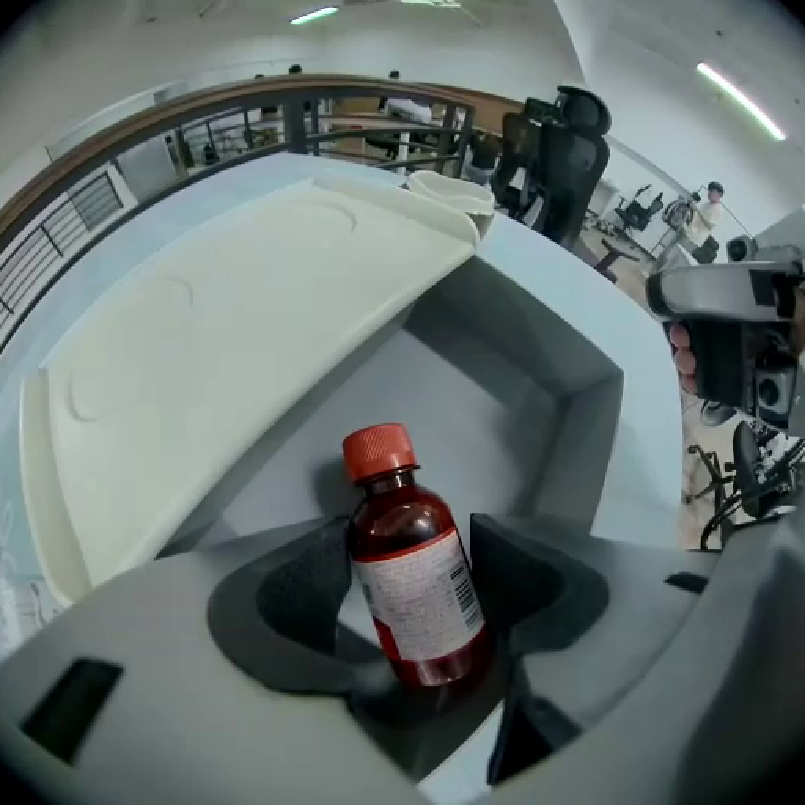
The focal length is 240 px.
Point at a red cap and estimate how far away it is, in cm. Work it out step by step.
Position in the image: (379, 452)
Opposite edges: (343, 460), (411, 442)
Span in pixels = sqrt((411 - 343)^2 + (460 - 442)^2) = 70 px
Physical span: about 2.8 cm
Distance from the camera = focal length * physical span / span in pixels = 240 * 2.8 / 70 = 9.6 cm
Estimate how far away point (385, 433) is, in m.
0.090
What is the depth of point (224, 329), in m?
0.076
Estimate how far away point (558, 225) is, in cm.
83.8
